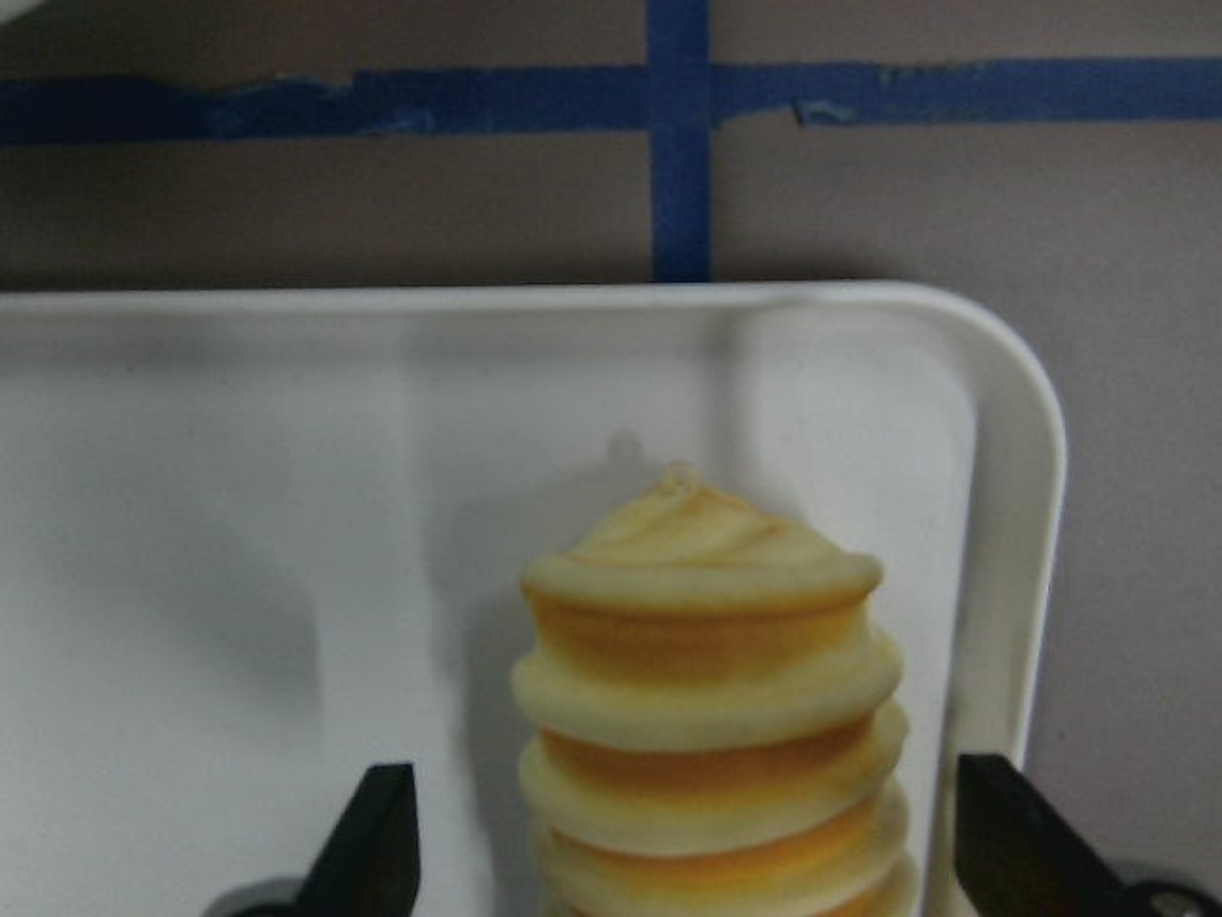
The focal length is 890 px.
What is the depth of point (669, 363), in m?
0.15
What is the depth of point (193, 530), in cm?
15.9
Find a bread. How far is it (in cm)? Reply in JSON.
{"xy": [699, 726], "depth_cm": 12.7}
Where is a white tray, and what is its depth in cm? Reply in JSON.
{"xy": [230, 480], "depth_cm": 15.6}
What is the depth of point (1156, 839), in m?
0.19
